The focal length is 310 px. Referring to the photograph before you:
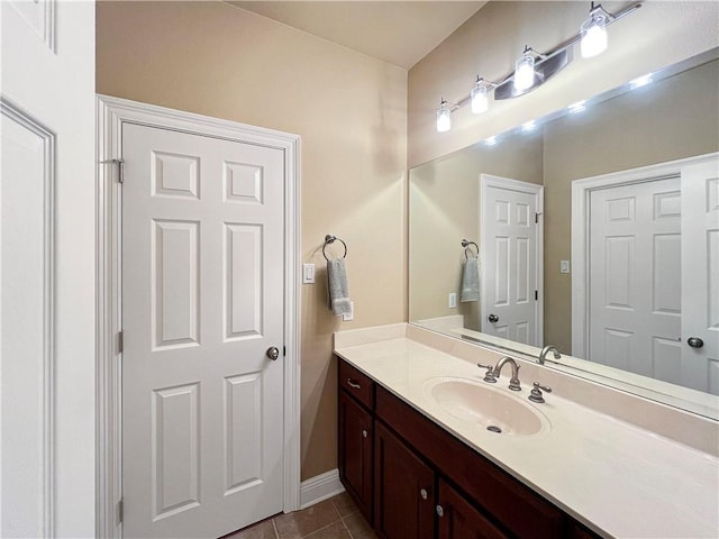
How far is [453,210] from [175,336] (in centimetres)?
162

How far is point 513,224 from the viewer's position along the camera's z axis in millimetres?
1544

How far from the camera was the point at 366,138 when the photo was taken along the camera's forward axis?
190cm

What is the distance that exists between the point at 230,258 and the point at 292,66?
110 cm

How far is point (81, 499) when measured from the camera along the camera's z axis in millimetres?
459

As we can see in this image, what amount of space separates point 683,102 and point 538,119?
430 mm

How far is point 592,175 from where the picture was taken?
4.00ft

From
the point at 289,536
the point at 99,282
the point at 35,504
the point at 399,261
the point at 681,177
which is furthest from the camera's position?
the point at 399,261

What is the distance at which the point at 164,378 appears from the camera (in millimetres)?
1382

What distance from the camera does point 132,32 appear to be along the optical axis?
1.32 metres

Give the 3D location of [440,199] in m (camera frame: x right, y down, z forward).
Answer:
(0.51, -0.44, 1.92)

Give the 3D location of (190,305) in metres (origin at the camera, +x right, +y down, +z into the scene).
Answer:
(-0.79, 0.17, 1.43)

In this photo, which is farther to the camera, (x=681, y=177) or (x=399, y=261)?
(x=399, y=261)

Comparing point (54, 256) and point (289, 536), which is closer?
point (54, 256)

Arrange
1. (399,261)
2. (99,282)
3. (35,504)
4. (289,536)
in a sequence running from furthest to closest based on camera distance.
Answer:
(399,261) > (289,536) > (99,282) > (35,504)

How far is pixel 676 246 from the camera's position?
39.6 inches

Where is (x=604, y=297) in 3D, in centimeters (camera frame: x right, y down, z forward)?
(96, 11, 119)

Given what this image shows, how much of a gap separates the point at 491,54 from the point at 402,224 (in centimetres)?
99

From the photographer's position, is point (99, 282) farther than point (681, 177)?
Yes

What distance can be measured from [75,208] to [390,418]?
126 centimetres

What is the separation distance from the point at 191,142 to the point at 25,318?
1279mm

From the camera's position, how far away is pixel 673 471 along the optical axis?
2.64 ft

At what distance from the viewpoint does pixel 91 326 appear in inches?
19.4
